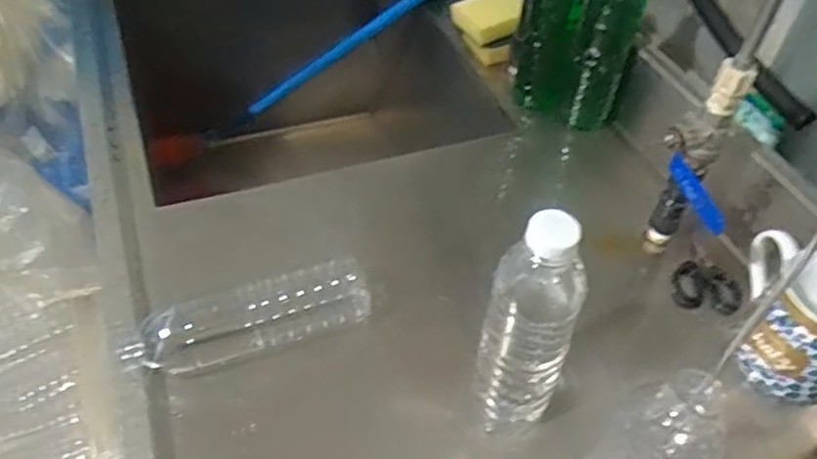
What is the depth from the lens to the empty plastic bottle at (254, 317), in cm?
58.8
